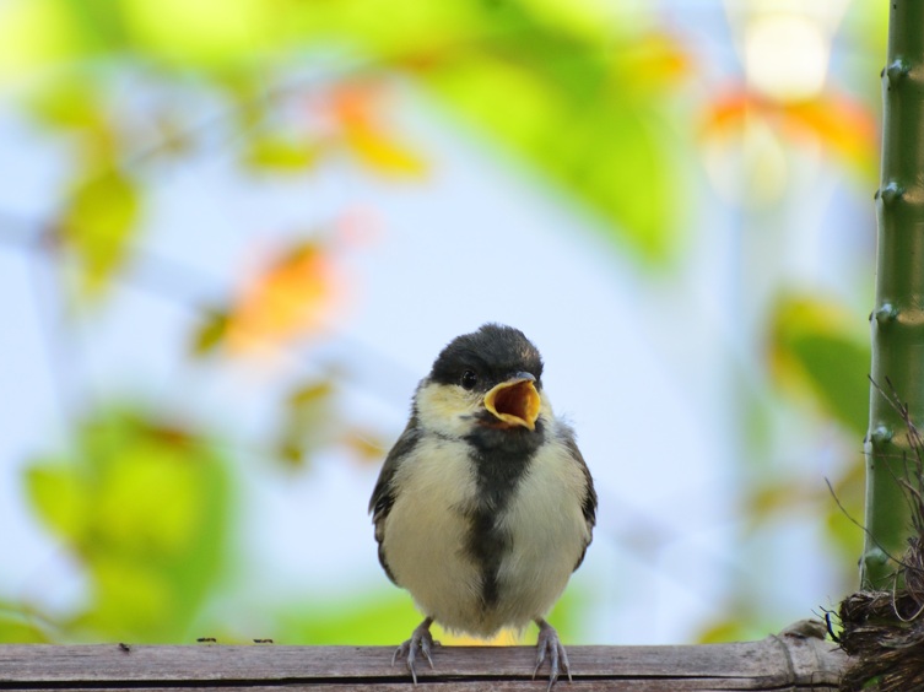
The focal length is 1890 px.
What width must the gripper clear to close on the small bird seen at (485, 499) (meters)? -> 0.056 meters
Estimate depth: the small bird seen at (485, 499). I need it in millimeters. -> 461 millimeters
